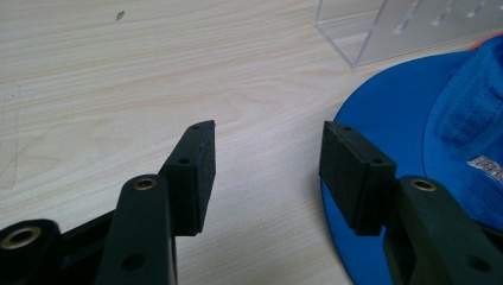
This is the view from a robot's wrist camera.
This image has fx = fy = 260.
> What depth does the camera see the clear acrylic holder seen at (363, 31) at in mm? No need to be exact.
239
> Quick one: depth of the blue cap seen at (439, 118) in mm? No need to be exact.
157
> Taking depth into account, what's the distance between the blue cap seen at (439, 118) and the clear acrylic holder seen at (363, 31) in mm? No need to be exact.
121
